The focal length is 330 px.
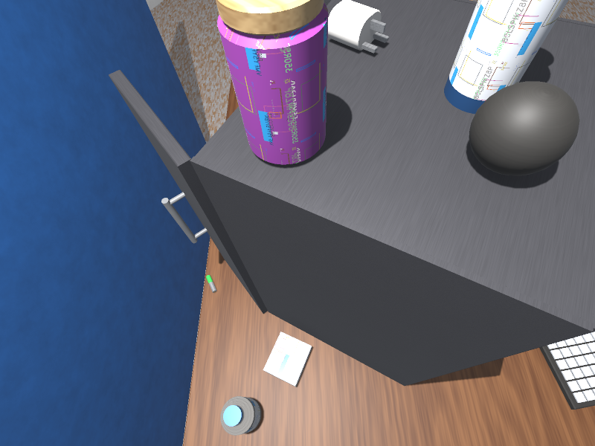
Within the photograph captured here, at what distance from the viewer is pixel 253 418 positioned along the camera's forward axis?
0.561 meters

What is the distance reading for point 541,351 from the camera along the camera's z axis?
26.00 inches

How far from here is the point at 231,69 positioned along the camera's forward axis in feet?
0.706

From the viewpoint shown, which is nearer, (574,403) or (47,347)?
(574,403)

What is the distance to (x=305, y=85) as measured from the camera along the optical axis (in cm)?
21.4

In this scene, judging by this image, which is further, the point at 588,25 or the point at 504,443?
the point at 504,443

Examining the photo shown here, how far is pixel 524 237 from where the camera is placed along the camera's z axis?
0.235 m

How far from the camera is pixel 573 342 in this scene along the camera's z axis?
65.3 cm

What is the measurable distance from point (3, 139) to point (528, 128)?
2.812 feet

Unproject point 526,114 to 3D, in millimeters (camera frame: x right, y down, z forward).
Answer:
(149, -71, 213)

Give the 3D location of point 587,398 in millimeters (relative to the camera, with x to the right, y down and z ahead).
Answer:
(538, 324, 605)

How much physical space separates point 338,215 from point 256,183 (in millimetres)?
74

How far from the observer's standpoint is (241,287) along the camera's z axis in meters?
0.769

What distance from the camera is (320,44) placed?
0.658 ft

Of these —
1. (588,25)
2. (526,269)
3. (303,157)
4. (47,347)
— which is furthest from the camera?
(47,347)

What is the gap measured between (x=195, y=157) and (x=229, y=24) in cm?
12.9

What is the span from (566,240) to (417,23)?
0.285m

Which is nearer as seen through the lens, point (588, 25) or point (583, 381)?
point (588, 25)

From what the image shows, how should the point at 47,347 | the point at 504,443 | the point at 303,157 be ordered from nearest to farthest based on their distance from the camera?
1. the point at 303,157
2. the point at 504,443
3. the point at 47,347

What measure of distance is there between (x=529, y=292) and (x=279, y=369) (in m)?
0.533

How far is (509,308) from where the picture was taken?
0.743 ft

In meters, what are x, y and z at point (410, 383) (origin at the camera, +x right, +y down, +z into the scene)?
(0.206, 0.293, 0.597)

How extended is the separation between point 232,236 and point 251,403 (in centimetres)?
34.9
